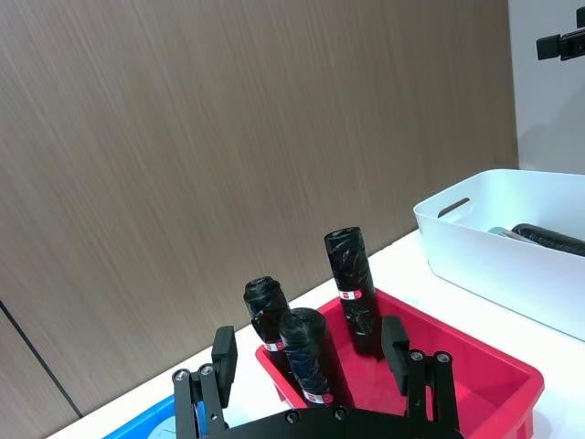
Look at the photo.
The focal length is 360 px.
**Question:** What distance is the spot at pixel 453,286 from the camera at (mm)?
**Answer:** about 546 mm

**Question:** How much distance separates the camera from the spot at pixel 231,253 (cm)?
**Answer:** about 57.1 cm

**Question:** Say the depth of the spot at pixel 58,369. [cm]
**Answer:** about 48.4 cm

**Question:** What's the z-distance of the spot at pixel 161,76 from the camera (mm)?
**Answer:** about 480 mm

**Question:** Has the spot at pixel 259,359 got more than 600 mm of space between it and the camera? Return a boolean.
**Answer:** false

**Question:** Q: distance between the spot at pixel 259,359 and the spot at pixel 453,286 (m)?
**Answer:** about 0.319 m

